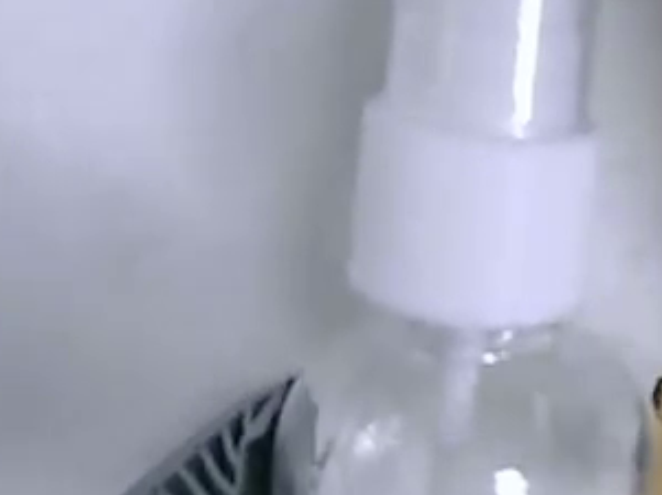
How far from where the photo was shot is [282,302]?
4.93 inches

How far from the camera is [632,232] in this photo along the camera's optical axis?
118 millimetres

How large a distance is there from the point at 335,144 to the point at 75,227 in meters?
0.034

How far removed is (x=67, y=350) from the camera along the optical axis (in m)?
0.131

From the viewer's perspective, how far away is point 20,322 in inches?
5.15

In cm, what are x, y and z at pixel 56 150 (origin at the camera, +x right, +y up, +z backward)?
(-3.2, 1.1, -12.2)

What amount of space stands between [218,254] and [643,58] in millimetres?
56

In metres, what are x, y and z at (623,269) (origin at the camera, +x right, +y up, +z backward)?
(0.036, -0.003, -0.119)

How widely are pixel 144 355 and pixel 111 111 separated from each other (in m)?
0.032

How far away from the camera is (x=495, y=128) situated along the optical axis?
11.7cm

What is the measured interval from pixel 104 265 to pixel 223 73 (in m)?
0.029

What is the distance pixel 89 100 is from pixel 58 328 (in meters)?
0.030

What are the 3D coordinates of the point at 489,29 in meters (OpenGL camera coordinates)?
(0.019, 0.026, -0.117)

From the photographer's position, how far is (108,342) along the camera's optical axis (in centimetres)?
13.0

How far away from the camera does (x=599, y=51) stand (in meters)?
0.112

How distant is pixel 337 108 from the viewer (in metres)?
0.116

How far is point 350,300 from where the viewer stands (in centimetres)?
12.6

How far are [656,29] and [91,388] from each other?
0.083m
